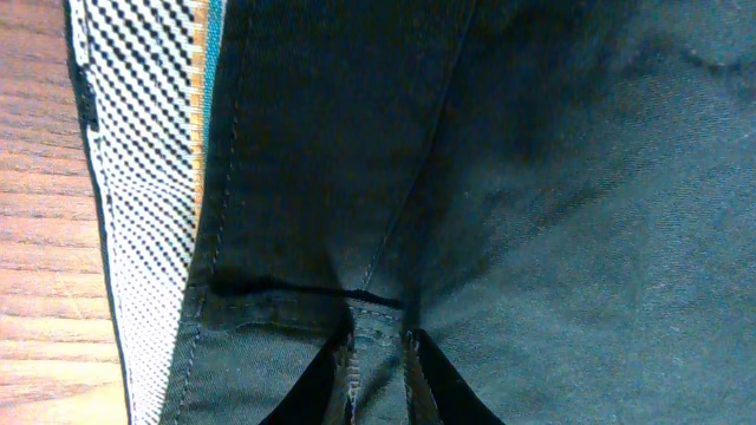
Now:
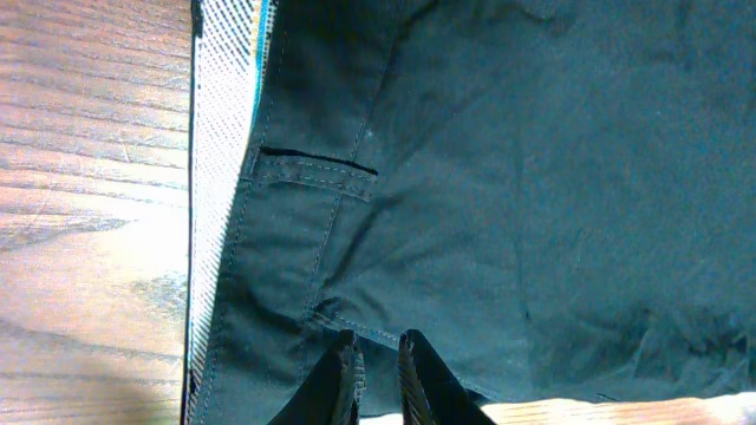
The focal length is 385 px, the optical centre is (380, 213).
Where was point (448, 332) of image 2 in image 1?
out of view
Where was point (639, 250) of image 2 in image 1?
out of view
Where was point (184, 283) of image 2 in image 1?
out of view
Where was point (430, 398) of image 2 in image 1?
on the gripper
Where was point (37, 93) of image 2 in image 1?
out of view
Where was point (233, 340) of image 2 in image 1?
out of view
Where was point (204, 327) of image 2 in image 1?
out of view
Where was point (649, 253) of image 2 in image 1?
out of view
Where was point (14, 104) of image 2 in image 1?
out of view
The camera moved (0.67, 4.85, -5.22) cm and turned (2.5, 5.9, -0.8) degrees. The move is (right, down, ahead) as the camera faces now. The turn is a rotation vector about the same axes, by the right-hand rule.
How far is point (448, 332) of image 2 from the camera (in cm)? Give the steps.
Match in image 1: out of view, so can't triangulate
Estimated depth ≈ 20.6 cm
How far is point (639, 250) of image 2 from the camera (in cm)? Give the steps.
Match in image 1: out of view, so can't triangulate
Estimated depth ≈ 22.0 cm
